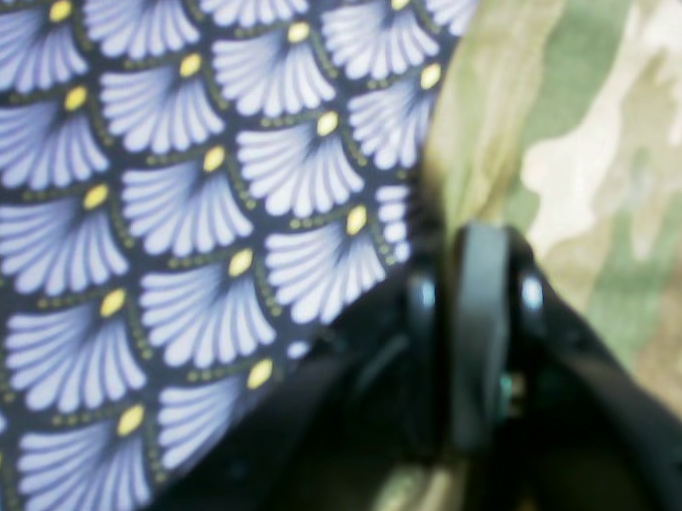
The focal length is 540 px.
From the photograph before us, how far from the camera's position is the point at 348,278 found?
125 millimetres

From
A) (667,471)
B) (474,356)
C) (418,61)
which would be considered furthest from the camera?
(418,61)

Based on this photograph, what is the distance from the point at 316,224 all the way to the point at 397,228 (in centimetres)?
1.9

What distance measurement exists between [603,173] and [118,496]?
0.423 ft

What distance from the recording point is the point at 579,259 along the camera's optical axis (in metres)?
0.118

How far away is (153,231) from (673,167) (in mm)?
125

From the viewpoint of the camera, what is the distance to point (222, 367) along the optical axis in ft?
0.403

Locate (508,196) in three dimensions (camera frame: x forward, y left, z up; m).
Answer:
(0.124, -0.040, 0.014)

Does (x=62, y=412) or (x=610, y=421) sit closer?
(x=610, y=421)

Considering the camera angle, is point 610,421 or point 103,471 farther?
point 103,471

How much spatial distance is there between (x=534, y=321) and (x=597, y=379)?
1.8 cm

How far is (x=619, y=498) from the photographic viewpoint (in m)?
0.059

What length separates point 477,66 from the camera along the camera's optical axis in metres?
0.137

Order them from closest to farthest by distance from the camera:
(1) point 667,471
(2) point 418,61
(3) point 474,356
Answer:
(1) point 667,471 → (3) point 474,356 → (2) point 418,61

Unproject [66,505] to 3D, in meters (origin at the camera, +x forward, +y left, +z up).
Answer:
(0.119, 0.054, -0.051)

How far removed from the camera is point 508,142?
0.425ft

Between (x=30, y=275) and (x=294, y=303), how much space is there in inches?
2.38

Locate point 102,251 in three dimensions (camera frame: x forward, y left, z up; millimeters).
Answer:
(138, 53, 0)

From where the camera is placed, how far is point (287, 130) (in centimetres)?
14.1

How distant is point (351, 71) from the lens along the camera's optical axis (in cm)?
14.4

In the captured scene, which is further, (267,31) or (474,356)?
(267,31)

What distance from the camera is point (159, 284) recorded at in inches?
5.23

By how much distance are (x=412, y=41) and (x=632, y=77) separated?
0.058m
